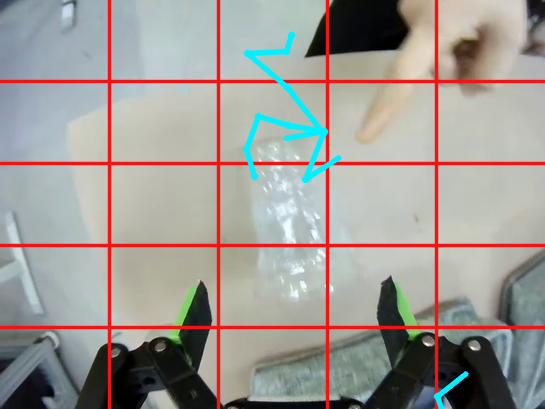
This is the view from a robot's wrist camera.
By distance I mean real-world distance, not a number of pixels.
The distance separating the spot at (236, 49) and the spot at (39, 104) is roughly 0.87 meters.
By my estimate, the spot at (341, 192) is 0.28 meters from the camera.
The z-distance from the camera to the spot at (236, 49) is 1.06 meters.
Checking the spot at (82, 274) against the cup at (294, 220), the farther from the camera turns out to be the spot at (82, 274).
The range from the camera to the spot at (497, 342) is 0.26 meters.
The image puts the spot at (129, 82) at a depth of 1.03 meters.
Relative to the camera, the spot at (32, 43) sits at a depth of 0.95 meters.
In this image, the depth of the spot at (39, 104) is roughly 0.99 meters.
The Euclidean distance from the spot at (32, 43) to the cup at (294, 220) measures 1.52 meters.
